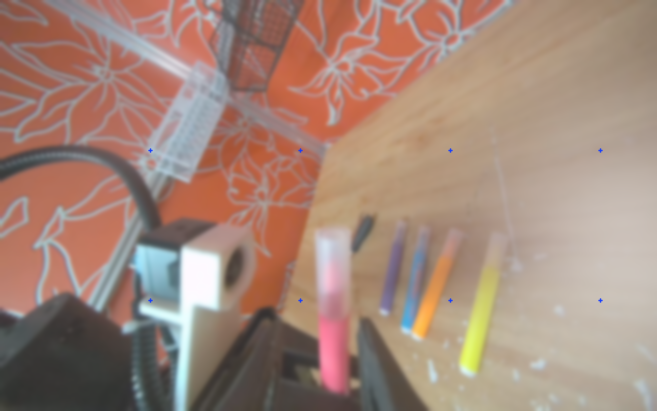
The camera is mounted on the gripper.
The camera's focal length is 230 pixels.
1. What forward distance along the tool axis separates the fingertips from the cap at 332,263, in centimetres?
1.2 centimetres
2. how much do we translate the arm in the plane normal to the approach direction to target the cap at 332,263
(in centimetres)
0.6 centimetres right, then 2.3 centimetres up
